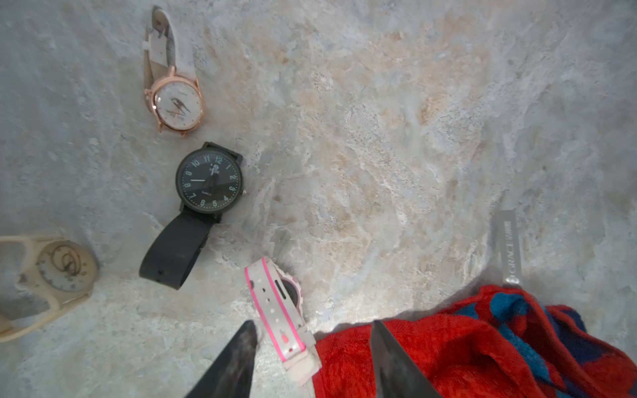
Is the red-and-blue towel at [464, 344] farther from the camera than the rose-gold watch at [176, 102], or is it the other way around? red-and-blue towel
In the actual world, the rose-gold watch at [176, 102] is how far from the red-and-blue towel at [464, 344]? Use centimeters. 26.4
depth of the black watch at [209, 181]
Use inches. 5.6
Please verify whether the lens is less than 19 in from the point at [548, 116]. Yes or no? yes
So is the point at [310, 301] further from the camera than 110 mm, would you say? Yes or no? yes
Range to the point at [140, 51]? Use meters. 0.145
